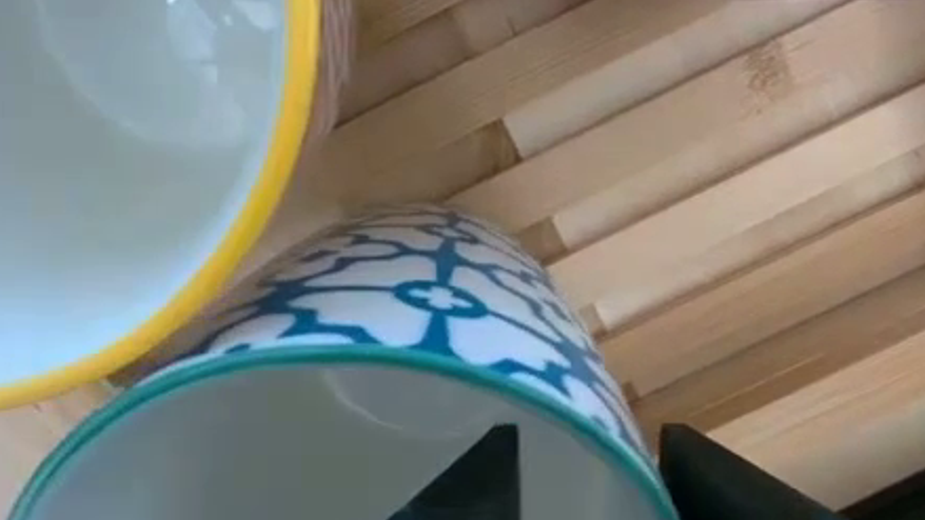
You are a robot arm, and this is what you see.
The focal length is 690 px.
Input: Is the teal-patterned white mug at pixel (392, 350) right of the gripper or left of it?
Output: left
